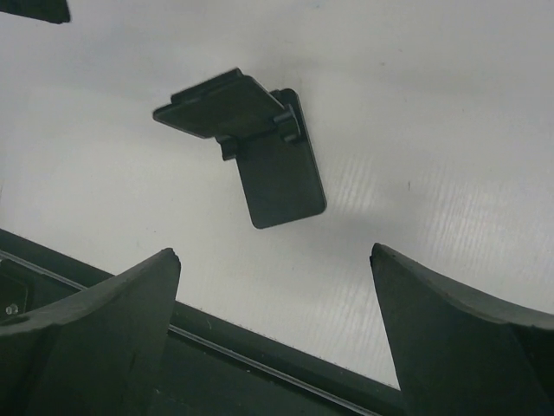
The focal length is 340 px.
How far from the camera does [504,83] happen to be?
0.811 ft

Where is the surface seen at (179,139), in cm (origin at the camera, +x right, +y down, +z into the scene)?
(-9.9, -7.4, 33.9)

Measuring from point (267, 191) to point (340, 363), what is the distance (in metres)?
0.166

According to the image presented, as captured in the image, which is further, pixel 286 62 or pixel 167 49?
pixel 167 49

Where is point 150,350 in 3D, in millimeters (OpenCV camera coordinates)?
(-43, 46, 113)

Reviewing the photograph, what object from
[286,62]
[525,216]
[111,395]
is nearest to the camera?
[111,395]

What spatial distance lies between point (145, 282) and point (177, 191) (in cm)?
24.4

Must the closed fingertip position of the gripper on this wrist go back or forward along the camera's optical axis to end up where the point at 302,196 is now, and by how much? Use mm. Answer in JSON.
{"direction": "forward", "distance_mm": 142}

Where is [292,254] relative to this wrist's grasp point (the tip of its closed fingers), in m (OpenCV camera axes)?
(0.014, 0.020, 0.157)

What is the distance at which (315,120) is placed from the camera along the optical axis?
0.964 ft

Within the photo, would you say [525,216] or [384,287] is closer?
[384,287]

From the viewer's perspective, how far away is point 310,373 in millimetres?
309

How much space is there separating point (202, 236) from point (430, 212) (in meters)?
0.209

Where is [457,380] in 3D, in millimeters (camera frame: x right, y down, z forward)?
(42, 39, 78)

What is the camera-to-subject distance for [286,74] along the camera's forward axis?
30.1cm

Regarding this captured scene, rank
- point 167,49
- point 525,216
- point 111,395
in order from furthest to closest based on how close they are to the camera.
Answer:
1. point 167,49
2. point 525,216
3. point 111,395

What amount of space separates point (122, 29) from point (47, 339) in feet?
1.263

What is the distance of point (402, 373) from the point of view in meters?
0.112

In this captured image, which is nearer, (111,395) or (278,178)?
(111,395)

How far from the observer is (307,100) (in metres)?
0.295

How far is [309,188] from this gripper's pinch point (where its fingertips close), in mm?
148

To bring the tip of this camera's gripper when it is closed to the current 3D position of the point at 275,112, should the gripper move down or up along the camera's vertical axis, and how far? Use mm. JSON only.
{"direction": "up", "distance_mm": 92}

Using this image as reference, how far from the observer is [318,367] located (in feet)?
1.001

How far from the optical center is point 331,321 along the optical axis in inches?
11.71

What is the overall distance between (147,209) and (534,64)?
1.171ft

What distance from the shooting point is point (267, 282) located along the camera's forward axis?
0.316m

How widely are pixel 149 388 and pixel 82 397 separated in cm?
4.1
